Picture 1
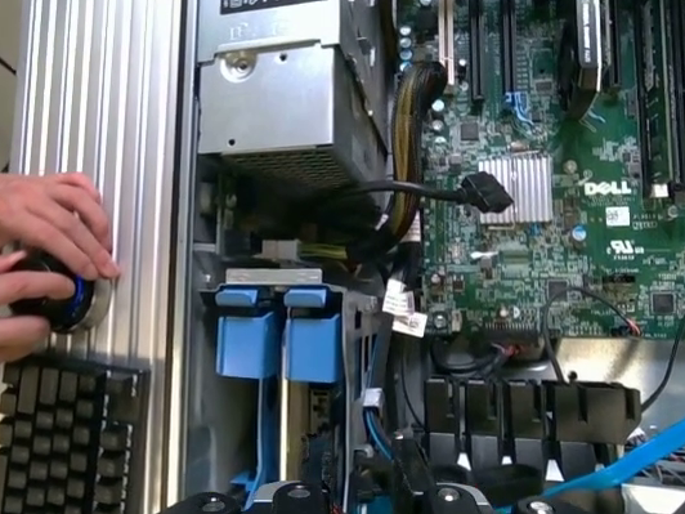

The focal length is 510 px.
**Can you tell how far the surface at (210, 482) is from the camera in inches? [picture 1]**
9.6

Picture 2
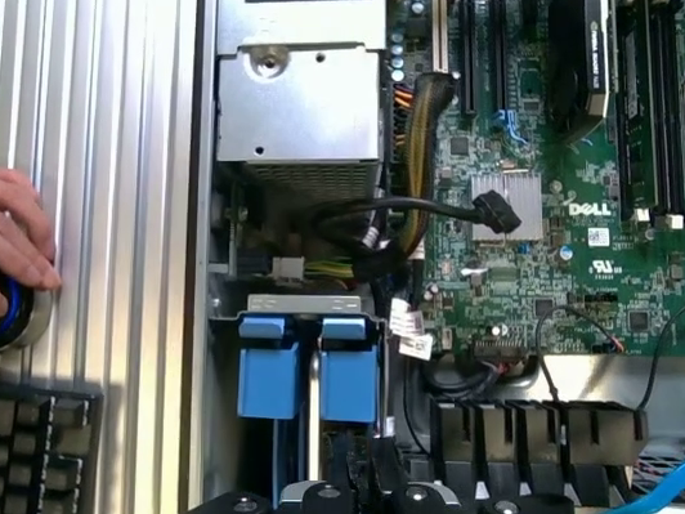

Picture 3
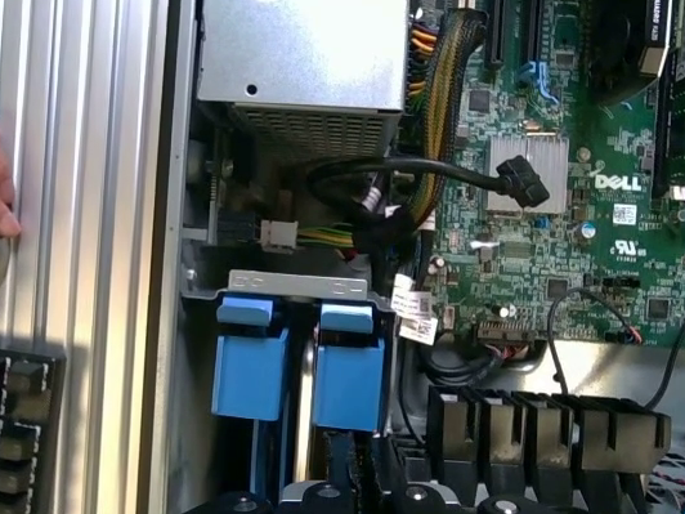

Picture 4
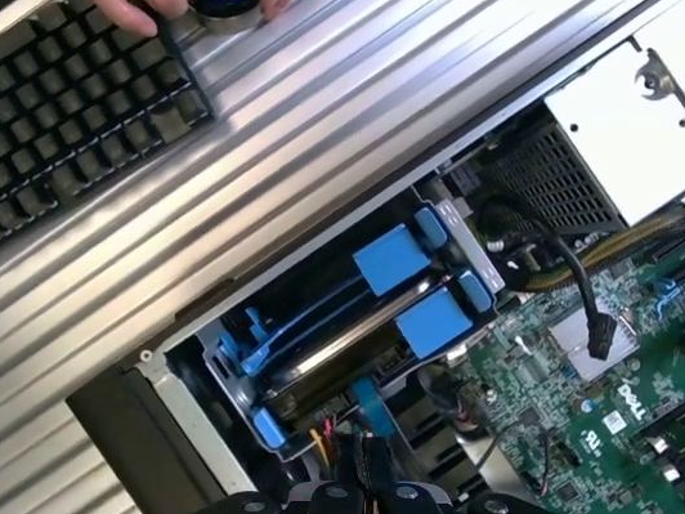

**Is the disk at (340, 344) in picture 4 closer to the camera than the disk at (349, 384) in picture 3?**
No

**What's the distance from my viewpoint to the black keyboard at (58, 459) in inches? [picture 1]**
14.6

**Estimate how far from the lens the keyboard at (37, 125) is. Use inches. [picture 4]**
13.2

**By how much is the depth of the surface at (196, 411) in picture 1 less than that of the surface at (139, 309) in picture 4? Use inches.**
5.6

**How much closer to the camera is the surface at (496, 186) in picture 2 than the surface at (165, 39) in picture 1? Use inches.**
4.1

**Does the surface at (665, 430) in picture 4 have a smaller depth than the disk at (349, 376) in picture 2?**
No

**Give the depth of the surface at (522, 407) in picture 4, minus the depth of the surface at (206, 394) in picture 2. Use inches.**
6.5

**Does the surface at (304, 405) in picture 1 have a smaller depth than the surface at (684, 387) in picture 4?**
Yes

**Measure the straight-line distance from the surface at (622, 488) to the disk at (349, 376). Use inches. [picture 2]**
6.0

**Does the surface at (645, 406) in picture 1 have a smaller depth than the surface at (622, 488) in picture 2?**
No

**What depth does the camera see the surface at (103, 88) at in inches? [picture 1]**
17.5

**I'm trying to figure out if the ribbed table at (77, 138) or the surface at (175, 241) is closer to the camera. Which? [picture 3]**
surface at (175, 241)

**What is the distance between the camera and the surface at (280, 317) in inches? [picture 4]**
9.8

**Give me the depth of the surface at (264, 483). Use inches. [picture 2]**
9.1

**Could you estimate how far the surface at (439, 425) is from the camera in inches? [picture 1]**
10.2

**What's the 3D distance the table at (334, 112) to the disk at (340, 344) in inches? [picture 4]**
8.3

